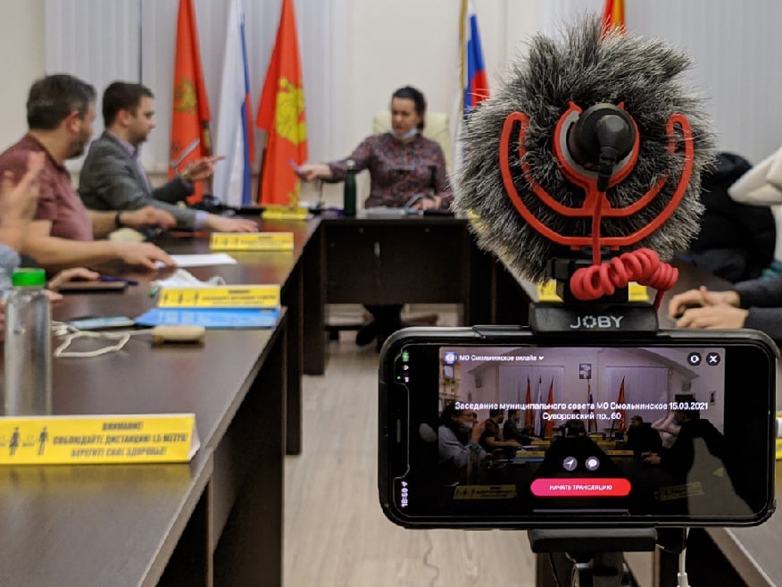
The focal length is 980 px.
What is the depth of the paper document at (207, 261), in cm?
295.1
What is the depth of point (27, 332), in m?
1.343
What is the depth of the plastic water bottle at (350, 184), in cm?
471.5
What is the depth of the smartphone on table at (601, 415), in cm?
62.6
